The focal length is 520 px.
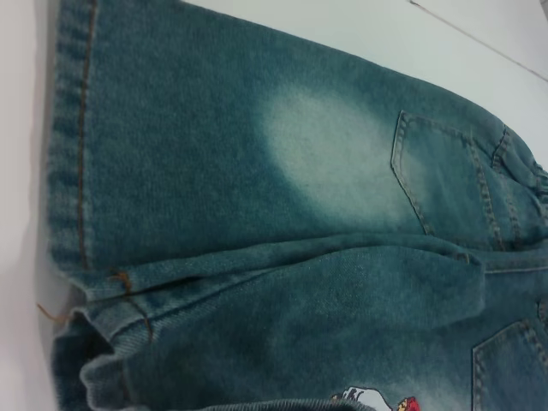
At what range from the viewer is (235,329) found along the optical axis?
8.72 inches

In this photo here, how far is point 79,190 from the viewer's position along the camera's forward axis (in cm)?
21.1

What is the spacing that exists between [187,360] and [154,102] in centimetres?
12.5

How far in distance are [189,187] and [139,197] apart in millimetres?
29

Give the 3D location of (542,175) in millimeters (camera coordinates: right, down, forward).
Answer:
(269, -32, 518)

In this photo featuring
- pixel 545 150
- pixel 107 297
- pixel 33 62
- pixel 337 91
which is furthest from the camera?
pixel 545 150

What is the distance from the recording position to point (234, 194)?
269 mm

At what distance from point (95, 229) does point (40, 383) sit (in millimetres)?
59

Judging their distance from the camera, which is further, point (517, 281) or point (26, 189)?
point (517, 281)

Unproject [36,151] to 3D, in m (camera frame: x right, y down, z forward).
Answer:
(-0.093, -0.023, 0.211)

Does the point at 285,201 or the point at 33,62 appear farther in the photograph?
the point at 285,201

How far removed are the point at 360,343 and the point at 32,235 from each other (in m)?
0.180

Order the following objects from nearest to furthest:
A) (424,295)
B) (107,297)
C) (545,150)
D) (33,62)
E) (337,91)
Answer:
(107,297), (33,62), (424,295), (337,91), (545,150)

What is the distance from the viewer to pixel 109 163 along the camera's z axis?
22.6 centimetres

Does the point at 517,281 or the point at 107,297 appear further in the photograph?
the point at 517,281

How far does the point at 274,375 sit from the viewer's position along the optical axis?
0.241 m

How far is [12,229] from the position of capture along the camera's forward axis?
194 mm

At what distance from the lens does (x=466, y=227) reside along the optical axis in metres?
0.412

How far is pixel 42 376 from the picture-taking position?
0.603 feet

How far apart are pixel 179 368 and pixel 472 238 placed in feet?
0.942

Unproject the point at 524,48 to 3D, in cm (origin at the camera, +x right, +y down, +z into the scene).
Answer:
(34.3, -21.4, 70.5)

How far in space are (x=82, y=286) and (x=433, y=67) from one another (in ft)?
1.365

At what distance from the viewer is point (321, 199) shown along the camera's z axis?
0.314 m
